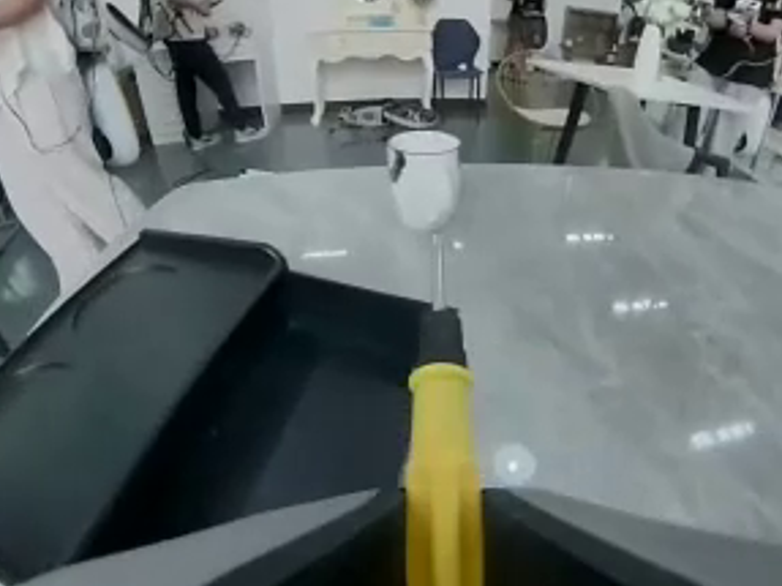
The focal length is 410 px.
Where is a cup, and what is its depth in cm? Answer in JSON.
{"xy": [420, 178], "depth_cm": 40.6}
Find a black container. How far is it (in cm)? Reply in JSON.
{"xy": [156, 396], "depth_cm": 20.0}
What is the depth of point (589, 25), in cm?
547.9
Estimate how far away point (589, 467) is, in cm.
24.3
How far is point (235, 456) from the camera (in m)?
0.231
